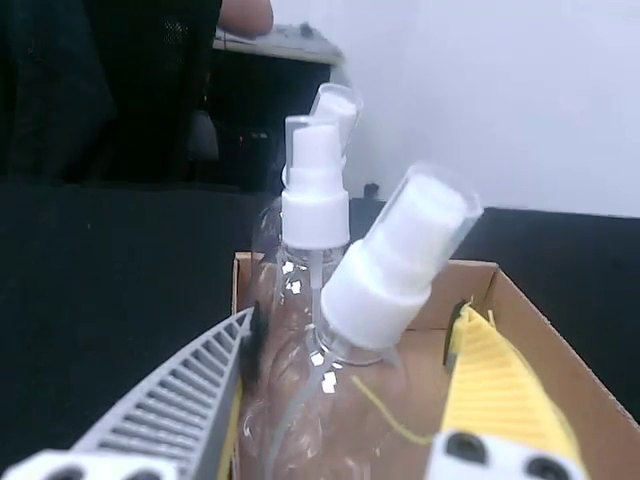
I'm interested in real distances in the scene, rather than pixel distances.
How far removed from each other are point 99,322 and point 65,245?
88mm

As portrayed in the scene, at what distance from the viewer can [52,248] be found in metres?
0.315

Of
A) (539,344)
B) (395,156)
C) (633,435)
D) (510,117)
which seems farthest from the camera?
(395,156)

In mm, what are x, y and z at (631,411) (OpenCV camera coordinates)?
(195, 108, 273)

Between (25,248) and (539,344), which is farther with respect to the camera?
(25,248)

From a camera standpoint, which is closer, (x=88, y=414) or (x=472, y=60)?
(x=88, y=414)

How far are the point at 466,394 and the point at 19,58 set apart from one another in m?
0.510

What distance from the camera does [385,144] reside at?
59.70 inches

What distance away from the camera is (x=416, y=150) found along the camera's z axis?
1.349 meters

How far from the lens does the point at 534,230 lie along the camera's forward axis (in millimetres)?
448

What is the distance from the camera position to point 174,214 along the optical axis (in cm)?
38.2

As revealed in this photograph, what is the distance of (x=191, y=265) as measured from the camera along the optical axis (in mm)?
324

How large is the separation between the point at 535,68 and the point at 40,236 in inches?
37.17

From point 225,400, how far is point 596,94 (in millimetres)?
912

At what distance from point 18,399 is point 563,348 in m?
0.257

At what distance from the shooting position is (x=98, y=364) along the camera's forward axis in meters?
0.237

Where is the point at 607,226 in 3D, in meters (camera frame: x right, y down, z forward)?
(0.309, -0.007, 0.471)

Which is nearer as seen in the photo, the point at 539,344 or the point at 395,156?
the point at 539,344

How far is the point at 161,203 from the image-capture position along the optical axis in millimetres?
394

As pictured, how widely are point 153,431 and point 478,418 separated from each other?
0.195ft

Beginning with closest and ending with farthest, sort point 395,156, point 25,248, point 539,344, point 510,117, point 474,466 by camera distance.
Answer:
point 474,466 → point 539,344 → point 25,248 → point 510,117 → point 395,156

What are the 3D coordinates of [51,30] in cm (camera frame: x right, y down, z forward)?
(-24.8, -19.7, 44.1)

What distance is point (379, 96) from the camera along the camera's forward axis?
1533 millimetres
